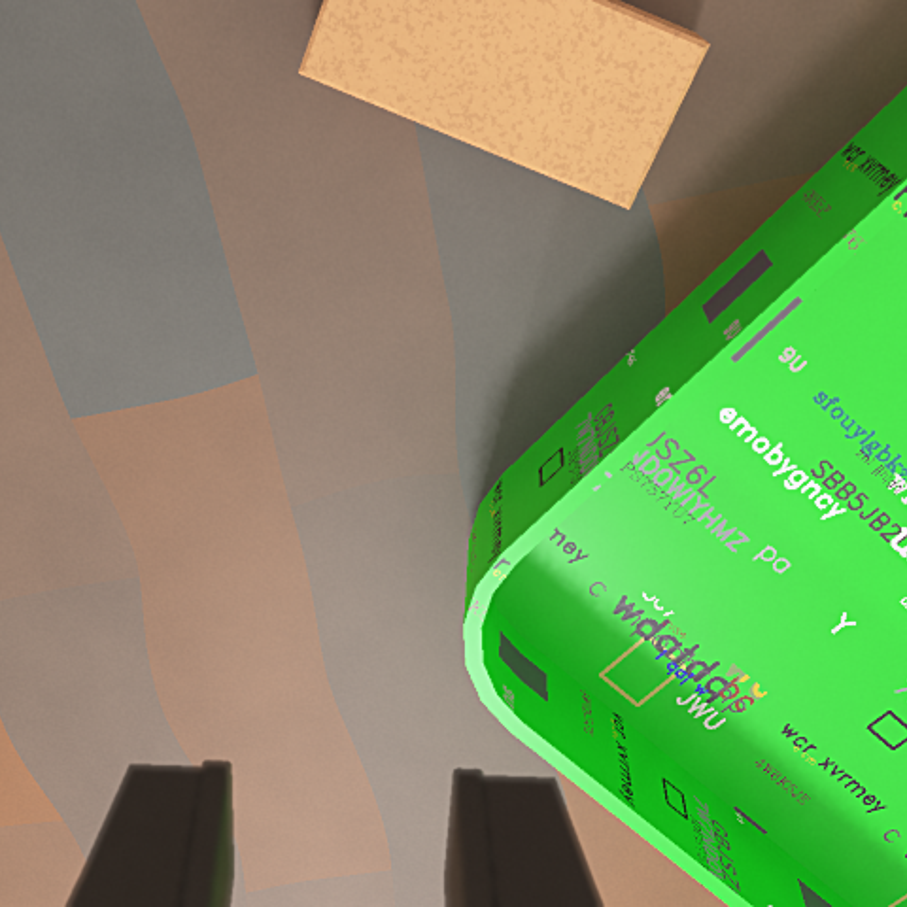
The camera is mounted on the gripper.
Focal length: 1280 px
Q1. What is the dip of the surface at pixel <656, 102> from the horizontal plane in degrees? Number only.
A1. 0

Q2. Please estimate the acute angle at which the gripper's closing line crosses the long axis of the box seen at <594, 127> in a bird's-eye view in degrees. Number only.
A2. 19

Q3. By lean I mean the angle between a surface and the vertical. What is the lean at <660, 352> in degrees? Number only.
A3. 0

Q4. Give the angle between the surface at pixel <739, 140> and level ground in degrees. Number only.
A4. 0

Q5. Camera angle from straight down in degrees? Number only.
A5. 24

